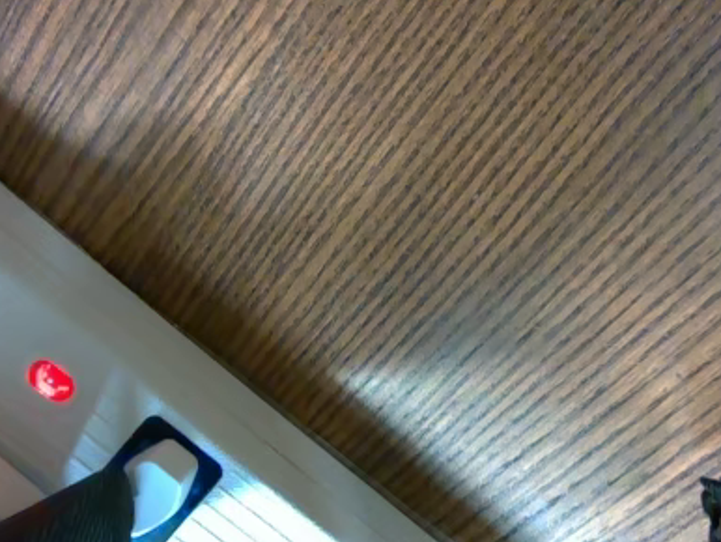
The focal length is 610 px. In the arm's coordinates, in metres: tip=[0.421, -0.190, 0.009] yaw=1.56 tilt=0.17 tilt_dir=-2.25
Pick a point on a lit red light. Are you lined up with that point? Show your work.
Lit red light: pixel (51, 380)
Spot straight below the gripper: (436, 432)
Gap right in the picture ≈ -0.060 m
Gap up in the picture ≈ 0.016 m
Picture right, in the arm's axes = (cos(yaw), sin(yaw)) = (cos(1.56), sin(1.56)) = (0.011, 1.000)
Picture up, in the arm's axes = (-sin(yaw), cos(yaw)) = (-1.000, 0.011)
Move = gap right × picture right + gap up × picture up = -0.060 × (0.011, 1.000) + 0.016 × (-1.000, 0.011) = (-0.017, -0.060) m
Target = tip + move = (0.421, -0.190) + (-0.017, -0.060) = (0.404, -0.250) m
Length of the move = √((-0.017)² + (-0.060)²) = 0.062 m
Lined up (within 0.02 m)? 0.062 ≥ 0.02, so no
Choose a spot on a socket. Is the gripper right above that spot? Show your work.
Socket: pixel (0, 434)
Spot straight below the gripper: (436, 432)
Gap right in the picture ≈ -0.069 m
Gap up in the picture ≈ 0.008 m
Picture right, in the arm's axes = (cos(yaw), sin(yaw)) = (cos(1.56), sin(1.56)) = (0.011, 1.000)
Picture up, in the arm's axes = (-sin(yaw), cos(yaw)) = (-1.000, 0.011)
Move = gap right × picture right + gap up × picture up = -0.069 × (0.011, 1.000) + 0.008 × (-1.000, 0.011) = (-0.009, -0.069) m
Target = tip + move = (0.421, -0.190) + (-0.009, -0.069) = (0.412, -0.259) m
Length of the move = √((-0.009)² + (-0.069)²) = 0.070 m
Lined up (within 0.02 m)? 0.070 ≥ 0.02, so no
